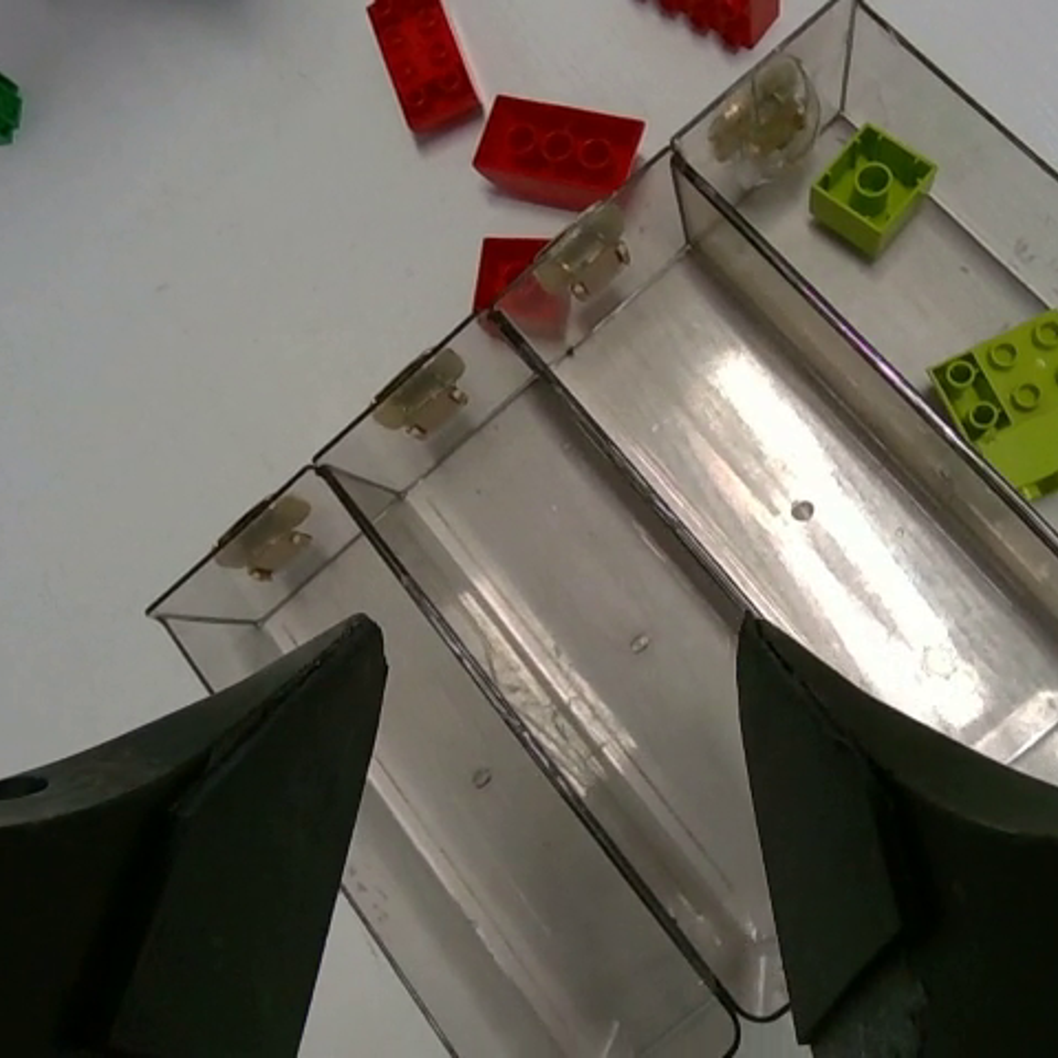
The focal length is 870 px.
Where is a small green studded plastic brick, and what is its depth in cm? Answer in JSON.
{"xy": [871, 188], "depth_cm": 32.0}
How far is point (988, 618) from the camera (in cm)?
30.2
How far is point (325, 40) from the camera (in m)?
0.393
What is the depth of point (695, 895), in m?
0.309
